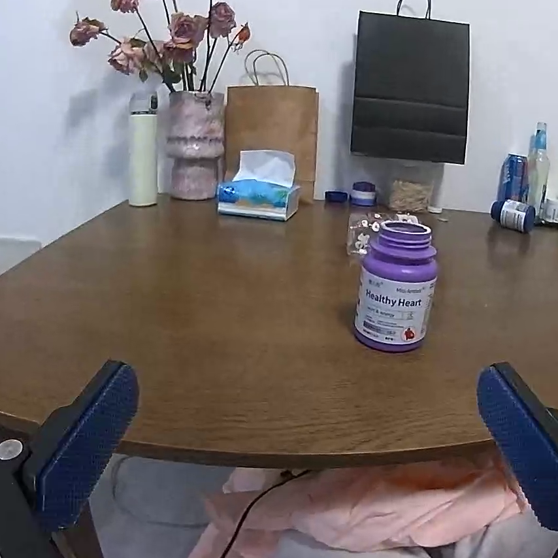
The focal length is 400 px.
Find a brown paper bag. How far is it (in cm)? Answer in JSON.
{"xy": [263, 115], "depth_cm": 85.8}
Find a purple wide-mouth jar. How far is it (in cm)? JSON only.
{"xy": [398, 278], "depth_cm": 29.8}
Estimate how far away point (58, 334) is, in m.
0.292
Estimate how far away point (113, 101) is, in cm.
87.9
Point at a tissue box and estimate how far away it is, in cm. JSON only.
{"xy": [249, 198], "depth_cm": 71.5}
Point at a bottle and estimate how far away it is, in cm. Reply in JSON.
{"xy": [539, 145], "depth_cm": 91.4}
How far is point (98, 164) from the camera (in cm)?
92.4
